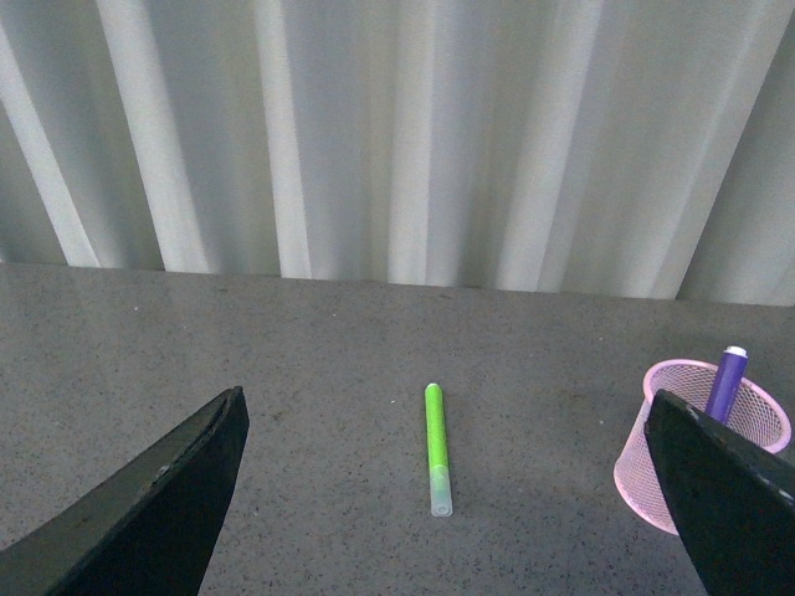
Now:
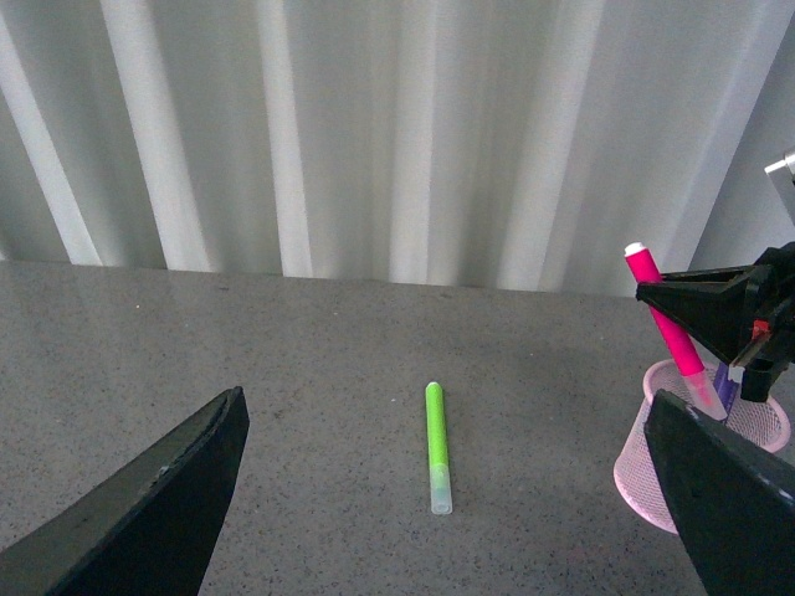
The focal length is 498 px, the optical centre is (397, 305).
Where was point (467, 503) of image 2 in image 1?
[467, 505]
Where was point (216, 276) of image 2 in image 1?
[215, 277]
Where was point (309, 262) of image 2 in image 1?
[308, 263]
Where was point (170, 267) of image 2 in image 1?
[168, 269]
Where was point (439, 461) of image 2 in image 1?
[439, 462]
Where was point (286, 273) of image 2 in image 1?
[284, 275]
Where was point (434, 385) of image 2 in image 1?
[433, 386]
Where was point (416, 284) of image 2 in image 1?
[415, 285]
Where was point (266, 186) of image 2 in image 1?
[264, 188]
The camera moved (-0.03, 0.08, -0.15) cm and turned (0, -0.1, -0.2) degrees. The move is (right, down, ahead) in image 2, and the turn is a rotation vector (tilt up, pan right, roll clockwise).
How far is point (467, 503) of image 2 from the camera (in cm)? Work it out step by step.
In image 1: (467, 505)
Lens distortion: small
Corrected for the turn = (467, 505) rotated by (0, 0.1, 0.2) degrees = (467, 505)
Parallax in y = 505 − 503 = 2 px, too small to triangulate
Estimated depth ≈ 38.0 cm
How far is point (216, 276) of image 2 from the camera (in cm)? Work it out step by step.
In image 1: (215, 277)
Lens distortion: small
Corrected for the turn = (215, 277) rotated by (0, 0.1, 0.2) degrees = (216, 276)
Parallax in x = 216 − 216 = 0 px, too small to triangulate
Estimated depth ≈ 66.4 cm
